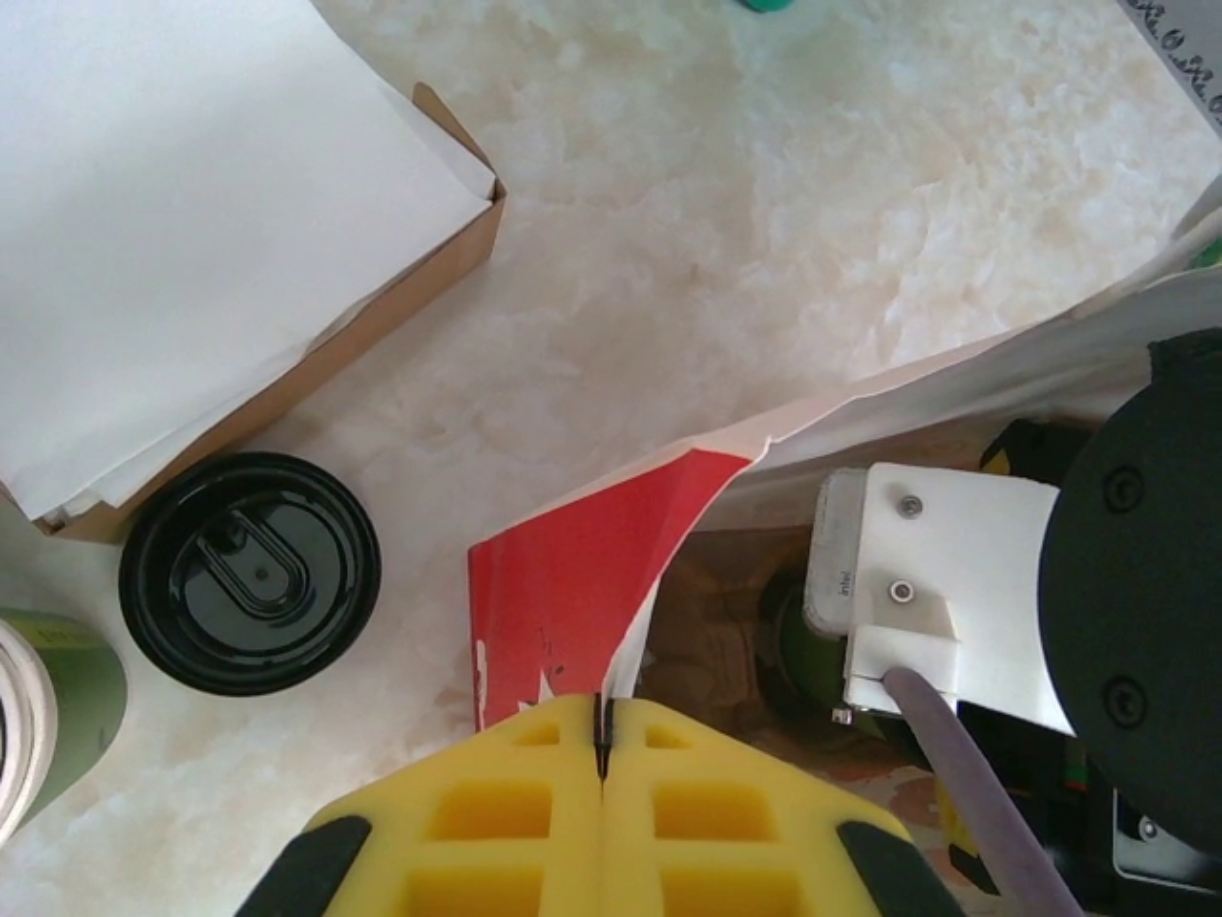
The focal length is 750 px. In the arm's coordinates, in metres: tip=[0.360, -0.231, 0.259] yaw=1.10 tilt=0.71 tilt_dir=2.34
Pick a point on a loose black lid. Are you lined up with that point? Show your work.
Loose black lid: at (249, 570)
Spot straight below the gripper: (450, 656)
Error right in the image: about -0.081 m
Error up in the image: about 0.033 m
Image right, in the arm's axes = (cos(yaw), sin(yaw)) = (cos(1.10), sin(1.10)) = (0.454, 0.891)
Image up, in the arm's axes = (-sin(yaw), cos(yaw)) = (-0.891, 0.454)
Move = error right * image right + error up * image up = -0.081 * (0.454, 0.891) + 0.033 * (-0.891, 0.454) = (-0.066, -0.057) m
New position = tip + move = (0.360, -0.231) + (-0.066, -0.057) = (0.294, -0.288) m
Distance to move = sqrt((-0.066)^2 + (-0.057)^2) = 0.087 m
Lined up (within 0.02 m)? 0.087 >= 0.02, so no
